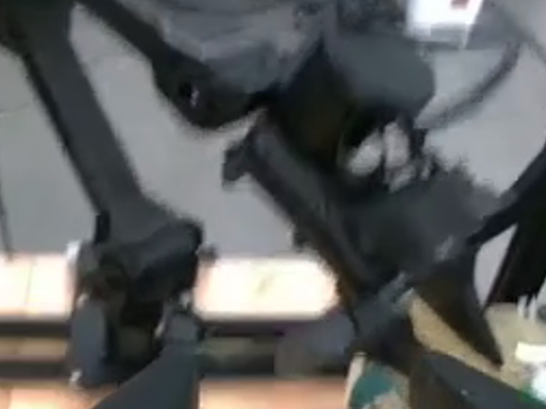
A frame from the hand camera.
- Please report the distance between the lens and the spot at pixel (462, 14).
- 393.4 cm
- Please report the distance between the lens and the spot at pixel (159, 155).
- 270.3 cm
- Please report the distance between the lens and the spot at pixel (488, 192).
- 45.3 cm
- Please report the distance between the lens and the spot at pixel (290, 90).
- 42.3 cm
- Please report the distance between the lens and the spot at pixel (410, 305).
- 42.3 cm
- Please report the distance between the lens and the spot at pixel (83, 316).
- 68.9 cm
